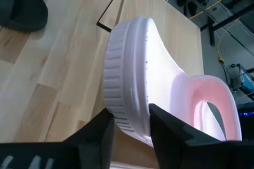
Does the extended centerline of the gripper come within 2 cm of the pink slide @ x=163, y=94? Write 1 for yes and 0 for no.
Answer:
0
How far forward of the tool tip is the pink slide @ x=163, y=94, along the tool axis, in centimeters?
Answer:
Looks like 4.5 cm.
